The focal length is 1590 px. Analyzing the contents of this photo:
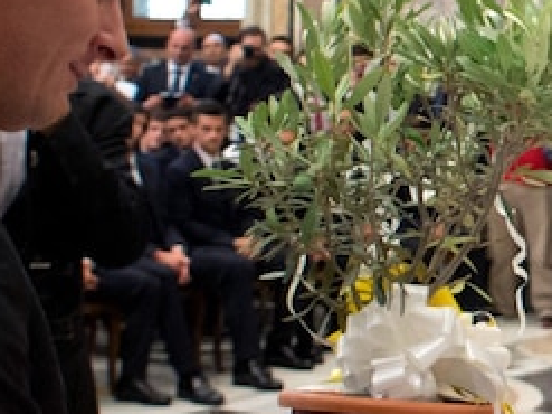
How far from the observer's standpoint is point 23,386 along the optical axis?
1.18 m

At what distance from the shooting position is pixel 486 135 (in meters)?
1.72

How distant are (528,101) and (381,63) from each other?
0.17 meters

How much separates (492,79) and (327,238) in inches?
10.0

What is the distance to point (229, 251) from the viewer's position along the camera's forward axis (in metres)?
8.44

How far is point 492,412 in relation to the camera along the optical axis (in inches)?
64.8

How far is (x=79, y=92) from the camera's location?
392cm

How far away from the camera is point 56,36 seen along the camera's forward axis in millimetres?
1381

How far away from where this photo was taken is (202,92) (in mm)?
10526

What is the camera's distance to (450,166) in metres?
1.73

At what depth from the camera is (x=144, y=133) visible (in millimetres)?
8689

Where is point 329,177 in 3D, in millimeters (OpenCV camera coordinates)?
(58, -31, 1710)

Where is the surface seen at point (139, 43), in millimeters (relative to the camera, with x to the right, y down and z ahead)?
(-1107, -1332, 13280)

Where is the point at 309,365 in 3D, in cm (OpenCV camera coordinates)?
(19, 88, 880)

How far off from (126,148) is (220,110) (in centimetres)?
483
